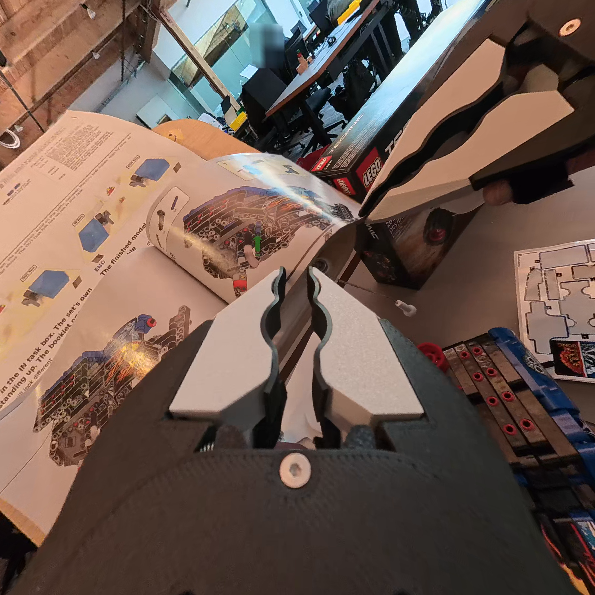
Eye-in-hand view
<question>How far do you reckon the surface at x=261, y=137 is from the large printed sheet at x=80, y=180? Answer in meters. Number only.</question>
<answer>3.702</answer>
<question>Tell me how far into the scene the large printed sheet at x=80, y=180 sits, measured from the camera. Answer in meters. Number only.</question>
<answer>0.243</answer>
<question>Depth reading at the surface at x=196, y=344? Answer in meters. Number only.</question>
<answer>0.084</answer>
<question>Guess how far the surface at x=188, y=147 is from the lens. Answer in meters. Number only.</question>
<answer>0.244</answer>
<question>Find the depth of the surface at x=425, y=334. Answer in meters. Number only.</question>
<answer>0.294</answer>
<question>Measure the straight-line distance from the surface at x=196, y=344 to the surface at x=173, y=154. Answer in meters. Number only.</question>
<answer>0.230</answer>
